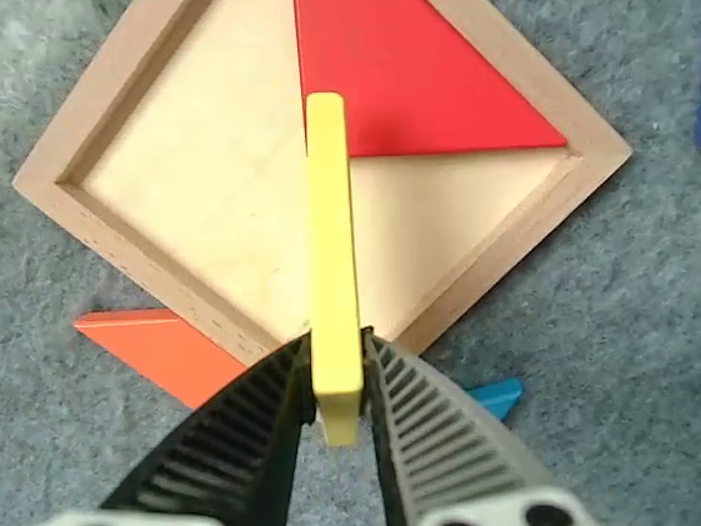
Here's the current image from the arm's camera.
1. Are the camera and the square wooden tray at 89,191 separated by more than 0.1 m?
Yes.
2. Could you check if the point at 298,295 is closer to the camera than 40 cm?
Yes.
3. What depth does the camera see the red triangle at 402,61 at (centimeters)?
14.0 cm.
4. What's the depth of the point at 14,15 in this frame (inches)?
6.0 in.
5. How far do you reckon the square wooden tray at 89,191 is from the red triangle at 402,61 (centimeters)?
9.5 cm.
